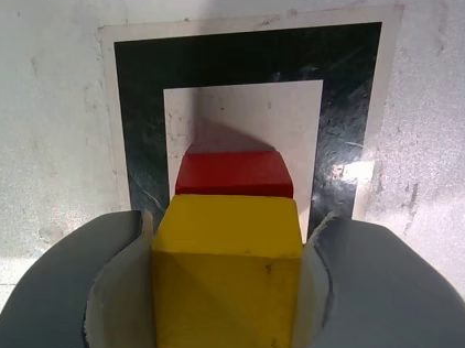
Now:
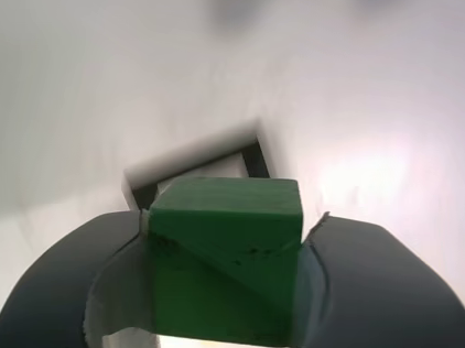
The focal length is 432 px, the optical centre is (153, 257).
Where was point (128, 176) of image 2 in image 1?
[120, 48]
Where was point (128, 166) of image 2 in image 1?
[124, 29]
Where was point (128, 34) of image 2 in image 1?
out of view
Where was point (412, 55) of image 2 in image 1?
out of view
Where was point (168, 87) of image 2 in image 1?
out of view
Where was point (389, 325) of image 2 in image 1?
on the gripper
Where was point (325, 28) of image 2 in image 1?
out of view
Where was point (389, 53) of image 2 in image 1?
out of view
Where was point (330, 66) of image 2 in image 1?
out of view
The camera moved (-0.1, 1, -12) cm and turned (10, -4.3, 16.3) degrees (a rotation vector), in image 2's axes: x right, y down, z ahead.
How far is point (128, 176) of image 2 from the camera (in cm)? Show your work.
In image 1: (120, 48)
Lens distortion: small
Without the rotation = (120, 48) rotated by (-10, 4.3, -16.3) degrees = (110, 146)
Parallax in y = 146 - 176 = -30 px
Pixels from centre = 146 - 257 = -111 px
Depth = (focal length · move down - pixels from centre · move ahead) / parallax = (432 · 1 - (-111) · (-12)) / (-30) = (432 - 1332) / (-30) = -900 / (-30) = 30.0 cm
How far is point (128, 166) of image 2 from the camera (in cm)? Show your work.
In image 1: (124, 29)
Lens distortion: small
Without the rotation = (124, 29) rotated by (-10, 4.3, -16.3) degrees = (109, 130)
Parallax in y = 130 - 166 = -36 px
Pixels from centre = 130 - 257 = -127 px
Depth = (focal length · move down - pixels from centre · move ahead) / parallax = (432 · 1 - (-127) · (-12)) / (-36) = (432 - 1524) / (-36) = -1092 / (-36) = 30.3 cm
